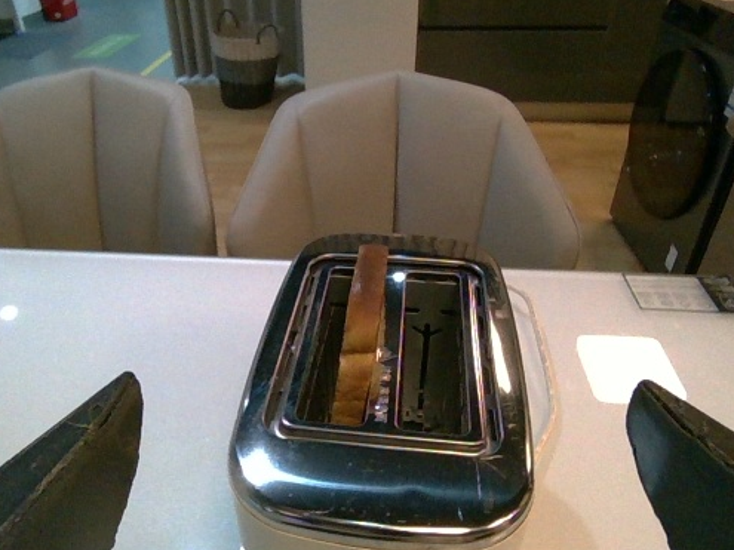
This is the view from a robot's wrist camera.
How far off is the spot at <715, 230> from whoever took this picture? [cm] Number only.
176.2

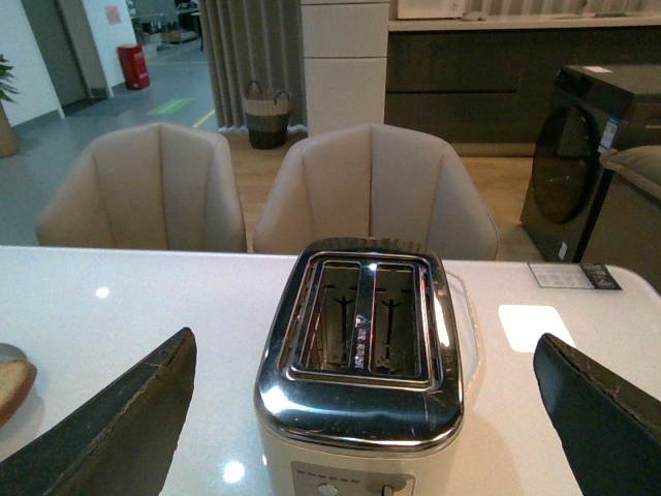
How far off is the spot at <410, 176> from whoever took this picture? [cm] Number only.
89.5

